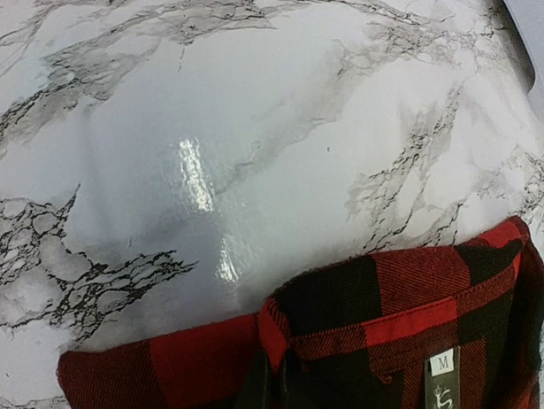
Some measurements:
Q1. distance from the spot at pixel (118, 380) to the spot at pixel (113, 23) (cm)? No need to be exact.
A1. 16cm

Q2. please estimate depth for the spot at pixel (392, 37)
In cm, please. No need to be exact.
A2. 15cm

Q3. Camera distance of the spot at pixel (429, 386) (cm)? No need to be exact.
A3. 9cm

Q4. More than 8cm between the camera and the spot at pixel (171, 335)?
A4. Yes

